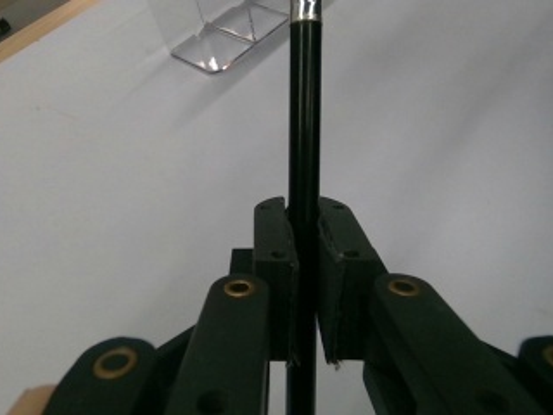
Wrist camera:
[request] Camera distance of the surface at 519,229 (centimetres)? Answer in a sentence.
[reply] Measured from the camera, the surface at 519,229 is 17.0 centimetres away.
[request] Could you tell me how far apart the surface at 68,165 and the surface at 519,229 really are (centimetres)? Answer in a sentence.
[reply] The distance of the surface at 68,165 from the surface at 519,229 is about 25.4 centimetres.
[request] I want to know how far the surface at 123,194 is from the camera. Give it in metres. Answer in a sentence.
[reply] The surface at 123,194 is at a depth of 0.214 metres.
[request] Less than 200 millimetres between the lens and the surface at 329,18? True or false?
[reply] False
